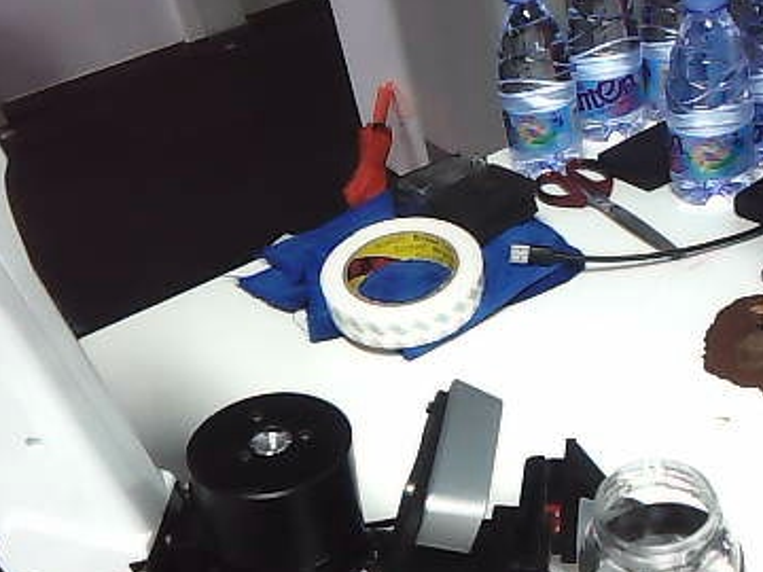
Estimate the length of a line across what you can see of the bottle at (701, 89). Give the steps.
True size ≈ 6.2 cm
Edges: (667, 91), (750, 88)
Size in the image = √((750 - 667)² + (91 - 88)²) = 83 px
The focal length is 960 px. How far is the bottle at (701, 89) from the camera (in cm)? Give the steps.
Distance from the camera = focal length · true size / size in the image = 960 · 6.2 / 83 = 71.7 cm
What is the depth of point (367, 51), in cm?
237.9
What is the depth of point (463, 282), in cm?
66.7
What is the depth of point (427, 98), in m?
2.323
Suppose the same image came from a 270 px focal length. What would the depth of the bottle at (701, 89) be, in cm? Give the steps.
Distance from the camera = focal length · true size / size in the image = 270 · 6.2 / 83 = 20.2 cm
